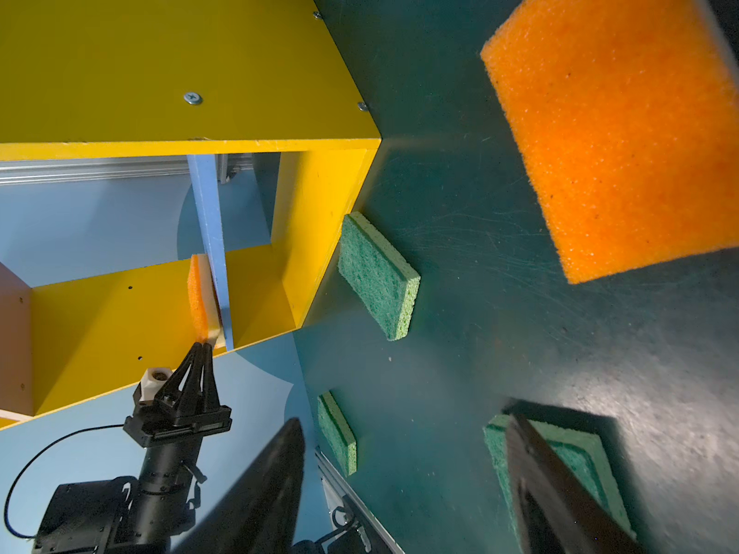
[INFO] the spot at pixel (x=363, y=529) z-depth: 21.7in.
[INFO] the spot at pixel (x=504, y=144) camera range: 6.5in.
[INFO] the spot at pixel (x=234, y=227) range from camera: 32.5in.
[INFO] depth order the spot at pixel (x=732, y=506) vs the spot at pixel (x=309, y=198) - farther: The spot at pixel (x=309, y=198).
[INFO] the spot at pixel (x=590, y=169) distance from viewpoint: 4.5in.
